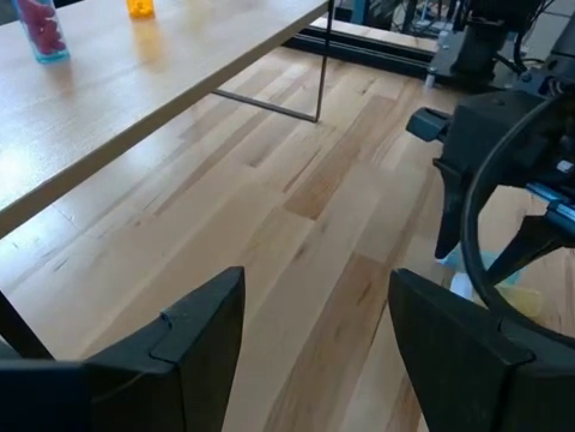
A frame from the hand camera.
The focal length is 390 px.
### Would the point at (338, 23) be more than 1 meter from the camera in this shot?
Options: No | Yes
No

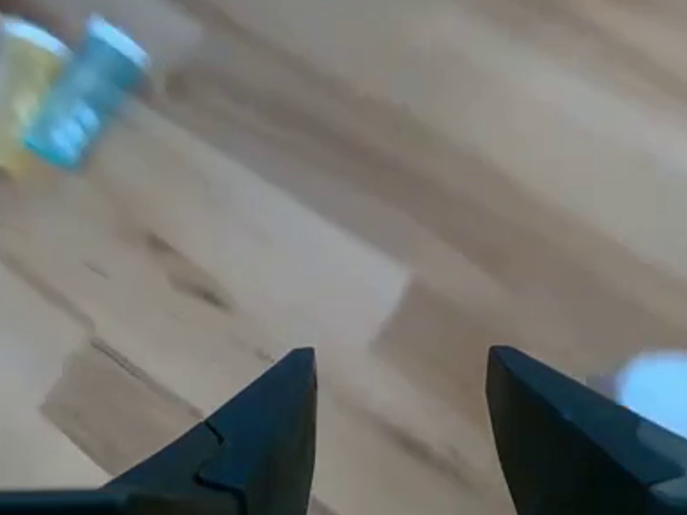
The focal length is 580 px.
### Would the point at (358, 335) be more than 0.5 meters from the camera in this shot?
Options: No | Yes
No

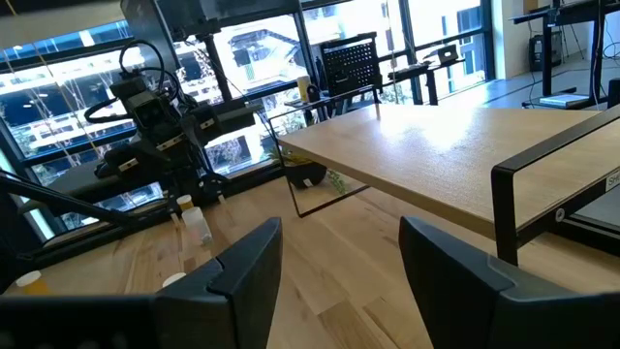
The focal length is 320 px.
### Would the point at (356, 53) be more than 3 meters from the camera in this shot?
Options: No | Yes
No

